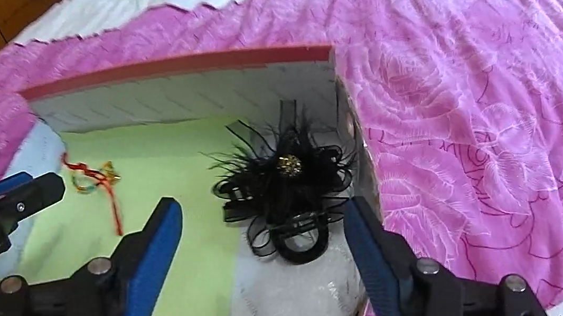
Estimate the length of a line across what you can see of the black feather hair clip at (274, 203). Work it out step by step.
Physical size: about 8.9 cm
Endpoints: (260, 256), (298, 117)
Size in pixels = sqrt((298 - 260)^2 + (256 - 117)^2) = 144 px
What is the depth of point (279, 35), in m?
0.340
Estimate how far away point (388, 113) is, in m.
0.236
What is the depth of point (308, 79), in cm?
19.5
